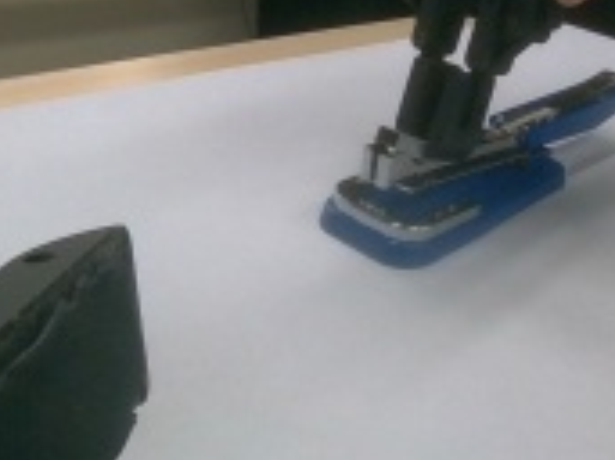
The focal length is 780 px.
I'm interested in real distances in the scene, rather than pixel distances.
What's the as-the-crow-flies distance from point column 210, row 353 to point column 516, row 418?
roughly 4.0 inches
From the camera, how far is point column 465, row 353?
roughly 10.6 inches
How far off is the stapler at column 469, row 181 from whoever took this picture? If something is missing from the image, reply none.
roughly 13.7 inches
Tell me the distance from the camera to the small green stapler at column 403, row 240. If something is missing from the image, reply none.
none
